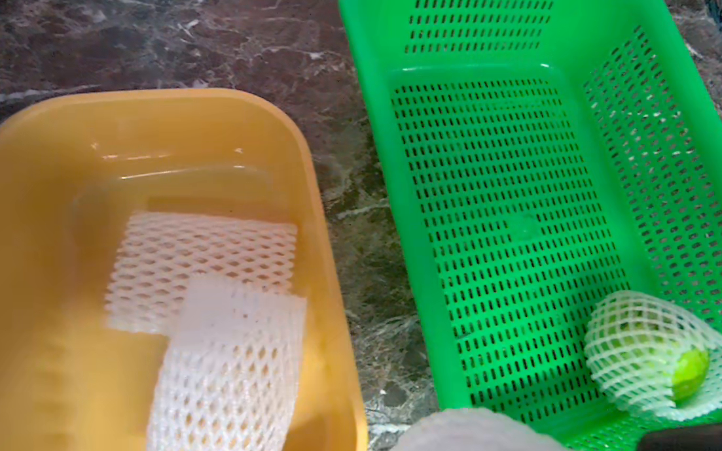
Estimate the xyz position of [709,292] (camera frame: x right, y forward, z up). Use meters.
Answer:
(0.267, 0.293, -0.047)

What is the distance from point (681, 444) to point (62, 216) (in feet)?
1.113

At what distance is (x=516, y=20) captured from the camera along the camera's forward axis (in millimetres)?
381

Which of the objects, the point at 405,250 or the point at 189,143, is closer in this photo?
the point at 405,250

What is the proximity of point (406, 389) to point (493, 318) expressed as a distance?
0.271ft

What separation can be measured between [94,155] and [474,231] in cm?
25.7

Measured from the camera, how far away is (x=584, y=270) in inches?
13.49

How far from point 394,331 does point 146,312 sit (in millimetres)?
149

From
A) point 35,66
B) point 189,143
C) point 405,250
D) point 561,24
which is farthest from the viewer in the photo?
point 561,24

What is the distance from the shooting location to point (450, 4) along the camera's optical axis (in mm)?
360

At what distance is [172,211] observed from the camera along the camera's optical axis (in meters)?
0.323

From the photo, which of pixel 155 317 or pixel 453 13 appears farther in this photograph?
pixel 453 13

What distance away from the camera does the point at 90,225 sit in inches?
12.39

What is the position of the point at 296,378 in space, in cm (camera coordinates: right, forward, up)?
(-3.4, 24.8, -8.0)

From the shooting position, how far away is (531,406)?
296 mm

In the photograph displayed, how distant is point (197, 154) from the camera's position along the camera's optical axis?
0.327 metres

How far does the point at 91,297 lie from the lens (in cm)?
29.8

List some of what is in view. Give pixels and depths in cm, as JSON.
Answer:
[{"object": "netted custard apple", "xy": [660, 356], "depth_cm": 23.9}]
